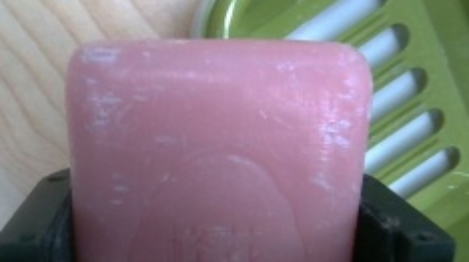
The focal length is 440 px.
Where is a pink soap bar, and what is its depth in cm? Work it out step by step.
Pixel: (211, 227)
Endpoints: (75, 232), (353, 232)
Apparent size = 353 - 75 = 278 px
Physical size ~ 5.1 cm
Depth = focal length * physical size / apparent size = 440 * 5.1 / 278 = 8.1 cm
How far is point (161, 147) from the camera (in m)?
0.073
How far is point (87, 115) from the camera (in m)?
0.073
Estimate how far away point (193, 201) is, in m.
0.075
